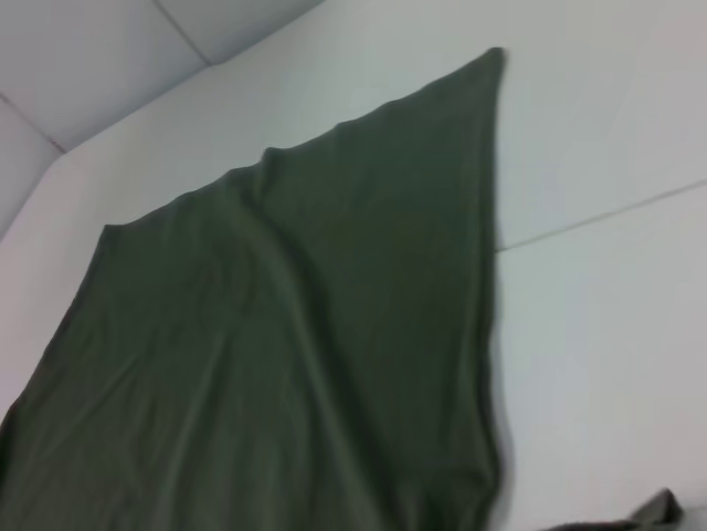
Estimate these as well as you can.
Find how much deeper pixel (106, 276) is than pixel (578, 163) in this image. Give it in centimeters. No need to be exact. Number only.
30

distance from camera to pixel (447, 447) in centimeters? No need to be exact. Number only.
35

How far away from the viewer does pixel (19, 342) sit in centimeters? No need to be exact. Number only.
77

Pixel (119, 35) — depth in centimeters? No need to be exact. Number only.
102

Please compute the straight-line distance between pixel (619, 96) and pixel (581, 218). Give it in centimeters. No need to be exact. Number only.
11

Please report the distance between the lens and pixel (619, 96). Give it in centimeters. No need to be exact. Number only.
45

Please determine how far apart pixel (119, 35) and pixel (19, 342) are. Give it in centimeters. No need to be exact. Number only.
50

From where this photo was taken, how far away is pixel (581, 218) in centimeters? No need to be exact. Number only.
40

